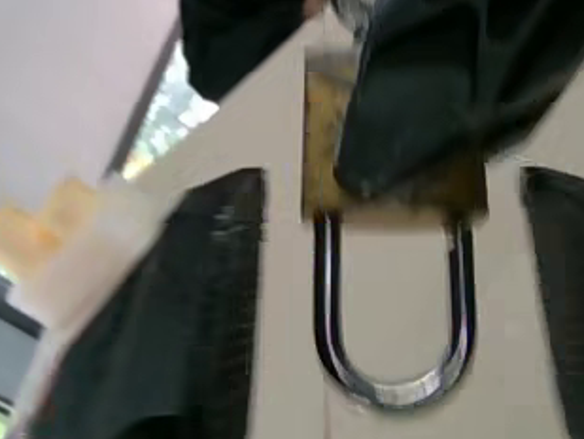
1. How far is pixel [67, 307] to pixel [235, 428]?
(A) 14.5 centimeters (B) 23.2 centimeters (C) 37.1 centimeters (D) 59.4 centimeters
D
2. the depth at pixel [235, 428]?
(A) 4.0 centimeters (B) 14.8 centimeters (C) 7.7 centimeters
C
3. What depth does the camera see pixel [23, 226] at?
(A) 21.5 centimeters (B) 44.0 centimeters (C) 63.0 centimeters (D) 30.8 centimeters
C
